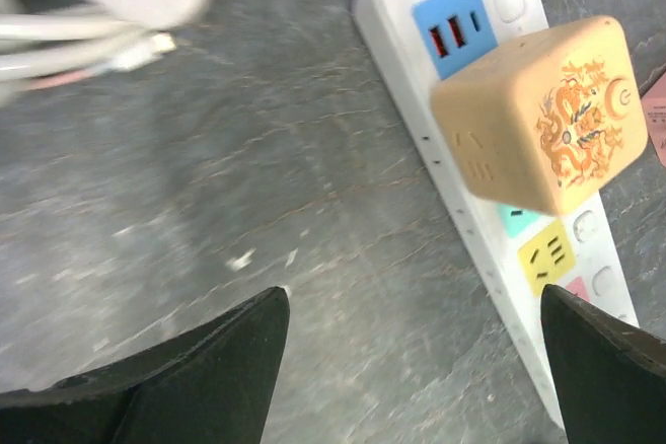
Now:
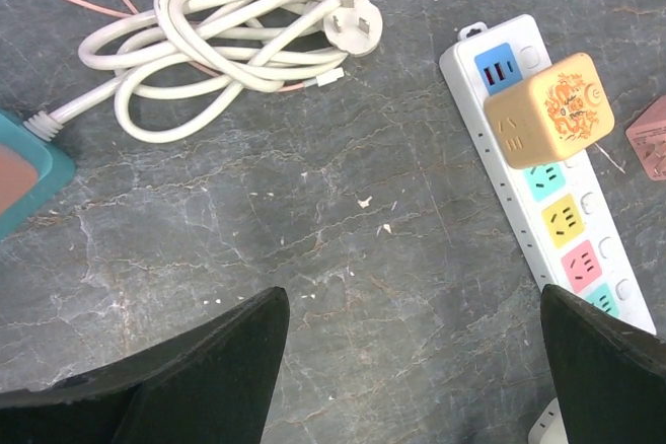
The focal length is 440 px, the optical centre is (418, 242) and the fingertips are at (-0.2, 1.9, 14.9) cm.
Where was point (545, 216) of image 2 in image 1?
[523, 255]
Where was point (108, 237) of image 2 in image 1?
out of view
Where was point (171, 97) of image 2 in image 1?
out of view
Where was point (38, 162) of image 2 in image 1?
out of view
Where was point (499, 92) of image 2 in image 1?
[456, 76]
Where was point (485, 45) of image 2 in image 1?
out of view
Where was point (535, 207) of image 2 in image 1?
[508, 244]
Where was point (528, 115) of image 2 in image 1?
[505, 141]
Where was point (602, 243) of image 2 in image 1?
[598, 275]
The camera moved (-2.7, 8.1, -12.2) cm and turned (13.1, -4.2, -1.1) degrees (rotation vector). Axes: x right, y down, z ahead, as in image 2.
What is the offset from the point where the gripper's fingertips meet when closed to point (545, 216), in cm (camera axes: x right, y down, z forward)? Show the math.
Same point in image 1: (523, 255)
Lens distortion: small
With the camera's turn undone = (523, 255) rotated by (-13.1, 4.2, 1.1) degrees = (561, 362)
Parallax in y = 362 - 216 = 146 px
Pixels from centre = 362 - 242 = 120 px
Depth = (focal length · move down - pixels from centre · move ahead) / parallax = (440 · 8.1 - 120 · (-12.2)) / 146 = (3564 - (-1464)) / 146 = 5028 / 146 = 34.4 cm
Right of the camera = (x - centre x) · depth / focal length = (545 - 418) · 34.4 / 440 = 9.9 cm
Down from the camera = (y - centre y) · depth / focal length = (216 - 242) · 34.4 / 440 = -2.0 cm
Offset = (right, down, depth) - fingertips = (9.9, -2.0, 34.4) - (-0.2, 1.9, 14.9) = (10.1, -3.9, 19.5) cm
Between the fingers? no
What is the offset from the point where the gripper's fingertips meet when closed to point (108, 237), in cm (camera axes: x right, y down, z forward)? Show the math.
Same point in image 1: out of view, so can't triangulate
Depth ≈ 25.9 cm
Right of the camera ≈ -18.5 cm
Down from the camera ≈ -0.3 cm
Offset = (right, down, depth) - fingertips = (-18.5, -0.3, 25.9) - (-0.2, 1.9, 14.9) = (-18.3, -2.2, 11.0) cm
Between the fingers? no
